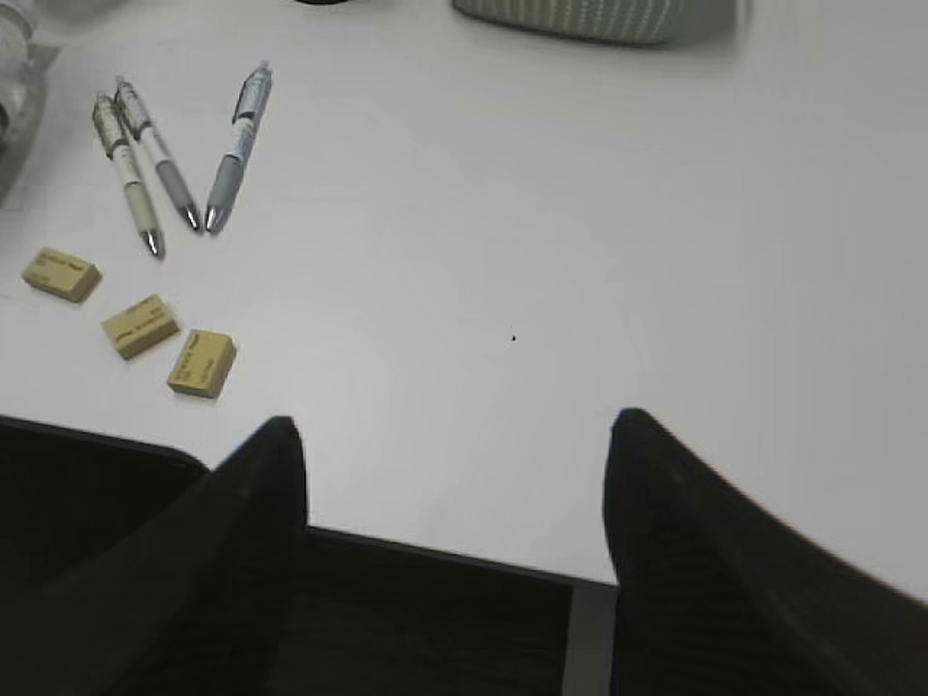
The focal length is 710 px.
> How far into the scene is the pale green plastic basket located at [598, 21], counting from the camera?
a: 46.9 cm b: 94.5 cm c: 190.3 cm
a
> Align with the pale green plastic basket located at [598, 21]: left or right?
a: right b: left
a
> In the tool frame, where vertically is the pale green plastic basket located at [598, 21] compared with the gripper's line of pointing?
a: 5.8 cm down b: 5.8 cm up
b
